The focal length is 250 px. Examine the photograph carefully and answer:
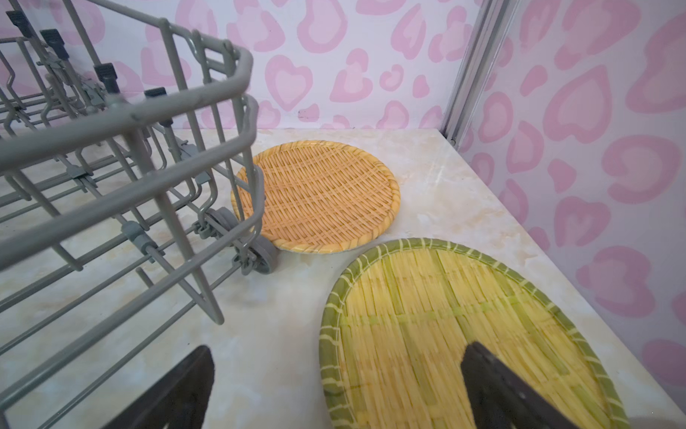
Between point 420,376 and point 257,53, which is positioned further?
point 257,53

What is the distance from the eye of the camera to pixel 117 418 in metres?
0.065

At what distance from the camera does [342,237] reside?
22.5cm

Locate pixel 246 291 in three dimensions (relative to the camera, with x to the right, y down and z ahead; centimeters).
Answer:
(-7.8, 5.8, 20.0)

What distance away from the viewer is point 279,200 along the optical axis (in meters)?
0.262

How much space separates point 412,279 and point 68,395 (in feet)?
0.772

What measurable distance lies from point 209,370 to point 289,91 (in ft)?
1.282

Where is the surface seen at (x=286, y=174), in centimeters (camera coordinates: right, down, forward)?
(-6.7, -4.3, 29.3)

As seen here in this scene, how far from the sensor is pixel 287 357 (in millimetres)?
169

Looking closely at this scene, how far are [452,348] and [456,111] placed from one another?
15.39 inches

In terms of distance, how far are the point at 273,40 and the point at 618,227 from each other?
1.497 feet

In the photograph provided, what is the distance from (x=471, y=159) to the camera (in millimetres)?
454

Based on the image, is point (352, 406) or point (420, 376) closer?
point (352, 406)

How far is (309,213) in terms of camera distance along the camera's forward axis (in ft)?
0.832

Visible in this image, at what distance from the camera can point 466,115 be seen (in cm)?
44.6

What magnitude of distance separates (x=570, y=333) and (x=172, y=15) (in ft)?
1.686

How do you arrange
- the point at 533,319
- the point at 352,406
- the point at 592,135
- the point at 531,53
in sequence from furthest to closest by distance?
1. the point at 531,53
2. the point at 592,135
3. the point at 533,319
4. the point at 352,406

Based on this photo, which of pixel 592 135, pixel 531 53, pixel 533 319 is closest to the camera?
pixel 533 319

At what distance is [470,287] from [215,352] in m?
0.197

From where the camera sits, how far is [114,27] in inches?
12.54

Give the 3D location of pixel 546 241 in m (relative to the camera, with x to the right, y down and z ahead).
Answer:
(0.257, 0.032, 0.326)

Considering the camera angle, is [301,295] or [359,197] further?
[359,197]

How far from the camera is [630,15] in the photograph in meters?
0.243
